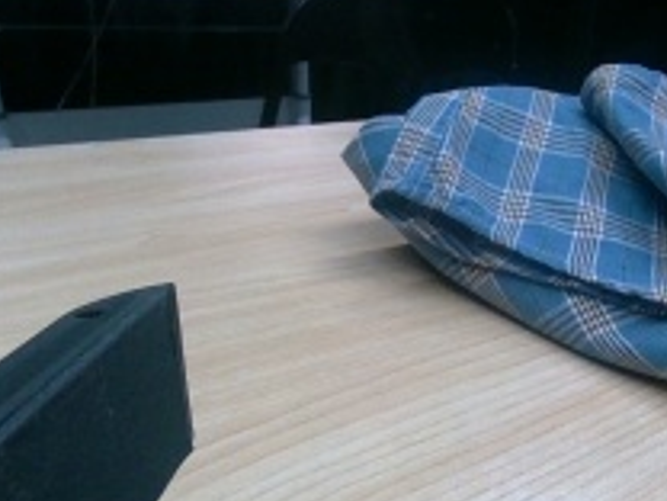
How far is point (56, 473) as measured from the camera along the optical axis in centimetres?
6.9

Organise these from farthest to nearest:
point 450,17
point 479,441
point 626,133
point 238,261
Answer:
point 450,17, point 238,261, point 626,133, point 479,441

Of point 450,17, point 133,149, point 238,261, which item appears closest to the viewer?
point 238,261

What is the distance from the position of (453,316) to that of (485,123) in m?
0.091

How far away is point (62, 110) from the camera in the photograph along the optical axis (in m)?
2.002

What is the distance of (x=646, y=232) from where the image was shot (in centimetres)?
26.8

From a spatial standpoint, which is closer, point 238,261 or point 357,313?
point 357,313

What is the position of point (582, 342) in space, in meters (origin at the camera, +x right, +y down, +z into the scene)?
(0.093, 0.034, 0.249)

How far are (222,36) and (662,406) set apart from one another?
2.044m

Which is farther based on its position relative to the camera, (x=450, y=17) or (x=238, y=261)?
(x=450, y=17)

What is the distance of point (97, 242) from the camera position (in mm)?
352

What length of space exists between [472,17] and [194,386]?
1.048m

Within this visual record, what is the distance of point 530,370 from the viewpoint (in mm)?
243

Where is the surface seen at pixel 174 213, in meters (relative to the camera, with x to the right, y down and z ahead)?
(-0.081, -0.019, 0.391)

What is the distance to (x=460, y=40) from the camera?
1168 mm

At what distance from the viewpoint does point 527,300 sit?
267mm

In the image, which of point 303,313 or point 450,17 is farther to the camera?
point 450,17

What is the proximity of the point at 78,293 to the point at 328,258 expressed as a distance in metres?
0.107

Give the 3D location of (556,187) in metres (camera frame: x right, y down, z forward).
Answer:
(0.096, -0.027, 0.289)

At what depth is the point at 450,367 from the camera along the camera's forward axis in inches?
9.68

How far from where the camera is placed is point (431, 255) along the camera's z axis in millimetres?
303

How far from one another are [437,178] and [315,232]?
96 mm

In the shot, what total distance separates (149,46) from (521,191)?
1.933 metres
